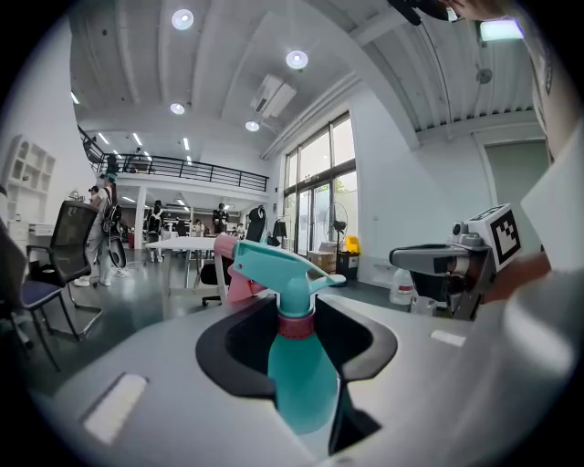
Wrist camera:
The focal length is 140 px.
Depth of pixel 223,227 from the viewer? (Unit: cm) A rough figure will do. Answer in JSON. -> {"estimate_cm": 357}
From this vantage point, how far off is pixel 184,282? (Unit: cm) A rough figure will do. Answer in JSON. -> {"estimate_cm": 144}
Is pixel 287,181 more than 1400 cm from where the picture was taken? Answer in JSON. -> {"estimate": false}
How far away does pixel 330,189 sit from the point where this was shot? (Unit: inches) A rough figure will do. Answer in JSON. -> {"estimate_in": 143}
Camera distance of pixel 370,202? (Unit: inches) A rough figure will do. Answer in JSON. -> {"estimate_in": 96}
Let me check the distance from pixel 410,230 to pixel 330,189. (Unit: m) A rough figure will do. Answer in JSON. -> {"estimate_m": 2.30}
